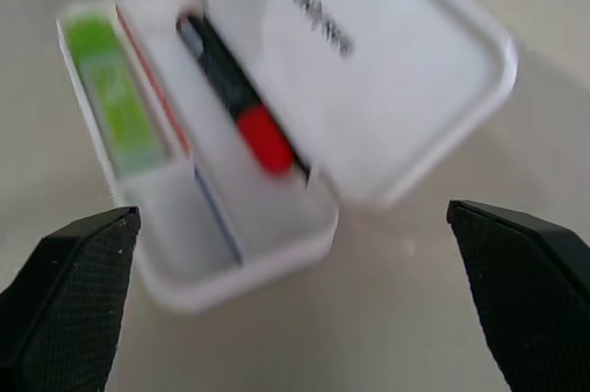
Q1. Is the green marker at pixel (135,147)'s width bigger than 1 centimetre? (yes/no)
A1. yes

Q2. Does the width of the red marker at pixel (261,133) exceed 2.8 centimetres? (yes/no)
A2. no

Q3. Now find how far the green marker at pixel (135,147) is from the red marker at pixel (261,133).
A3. roughly 6.4 centimetres

